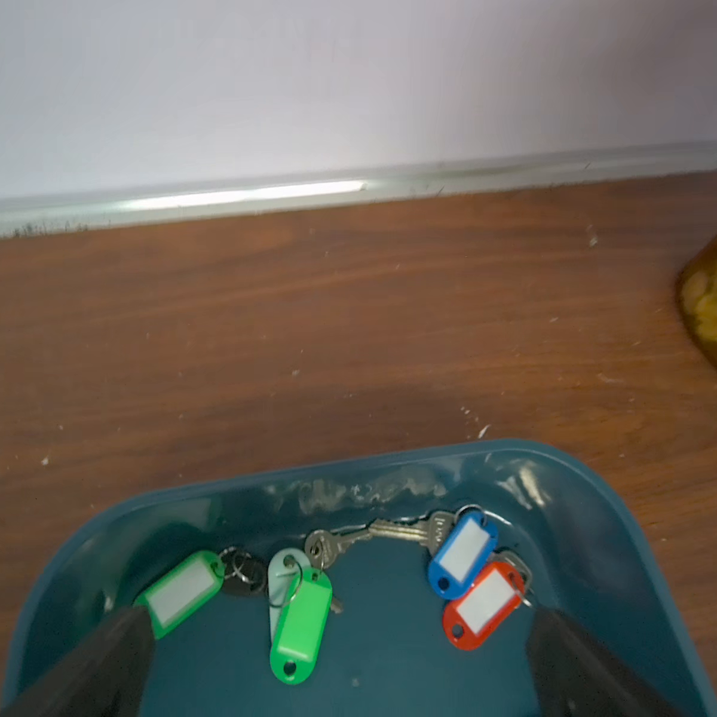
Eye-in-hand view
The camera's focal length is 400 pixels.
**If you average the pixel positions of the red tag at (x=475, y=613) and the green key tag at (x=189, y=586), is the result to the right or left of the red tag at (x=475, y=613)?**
left

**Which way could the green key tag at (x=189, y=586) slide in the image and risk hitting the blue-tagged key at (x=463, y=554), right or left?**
right

